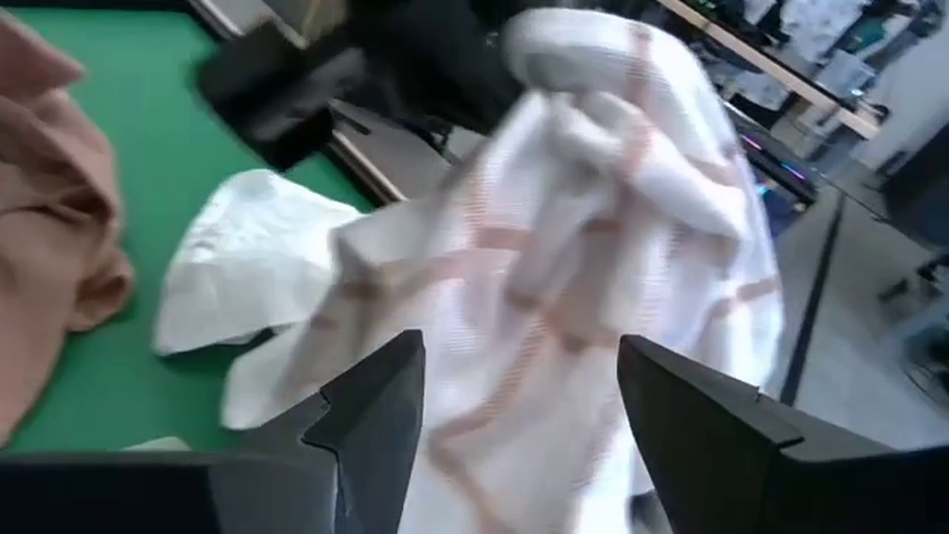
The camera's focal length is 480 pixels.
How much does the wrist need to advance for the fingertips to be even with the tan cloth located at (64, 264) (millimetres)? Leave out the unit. 205
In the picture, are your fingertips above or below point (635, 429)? above
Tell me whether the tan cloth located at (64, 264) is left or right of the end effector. left
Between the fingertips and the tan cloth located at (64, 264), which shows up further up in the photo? the tan cloth located at (64, 264)
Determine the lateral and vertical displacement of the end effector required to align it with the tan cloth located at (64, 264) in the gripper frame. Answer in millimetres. left: 290 / down: 54
